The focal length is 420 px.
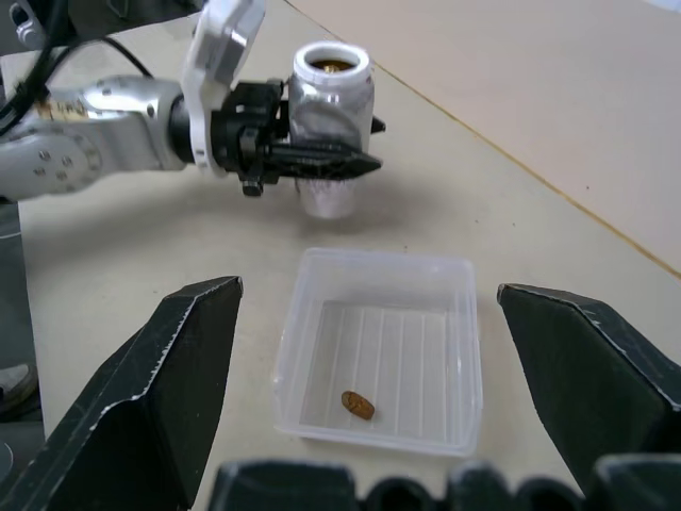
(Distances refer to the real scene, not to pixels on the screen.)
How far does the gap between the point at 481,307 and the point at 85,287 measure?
0.291 meters

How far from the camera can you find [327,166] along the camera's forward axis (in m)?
0.280

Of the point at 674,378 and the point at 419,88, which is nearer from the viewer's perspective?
the point at 674,378

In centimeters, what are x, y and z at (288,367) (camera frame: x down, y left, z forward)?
(7.1, 2.8, 26.6)

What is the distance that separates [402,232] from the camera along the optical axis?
0.334 metres

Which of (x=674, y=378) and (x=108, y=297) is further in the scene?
(x=108, y=297)

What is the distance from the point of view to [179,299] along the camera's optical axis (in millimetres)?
76

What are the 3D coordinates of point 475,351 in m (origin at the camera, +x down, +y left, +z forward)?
(0.057, -0.082, 0.245)

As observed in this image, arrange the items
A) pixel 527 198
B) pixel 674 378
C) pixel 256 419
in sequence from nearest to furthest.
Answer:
pixel 674 378, pixel 256 419, pixel 527 198

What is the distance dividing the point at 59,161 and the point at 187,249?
10.6 centimetres

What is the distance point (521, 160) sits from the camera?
1.255ft

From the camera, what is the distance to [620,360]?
6.4 centimetres

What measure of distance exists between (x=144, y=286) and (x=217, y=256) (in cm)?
5.8

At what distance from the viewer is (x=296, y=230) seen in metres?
0.341

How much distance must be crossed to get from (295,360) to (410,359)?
73 mm

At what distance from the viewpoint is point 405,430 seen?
23.9 centimetres

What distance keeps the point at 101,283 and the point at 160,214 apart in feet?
0.249

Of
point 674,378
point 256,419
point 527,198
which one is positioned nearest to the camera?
point 674,378

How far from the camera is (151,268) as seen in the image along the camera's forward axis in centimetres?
32.6

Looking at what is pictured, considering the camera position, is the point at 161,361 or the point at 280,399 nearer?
the point at 161,361

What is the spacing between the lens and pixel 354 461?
23.1 centimetres

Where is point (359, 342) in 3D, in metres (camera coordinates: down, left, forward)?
(0.058, -0.017, 0.279)

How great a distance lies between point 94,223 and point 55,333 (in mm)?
107
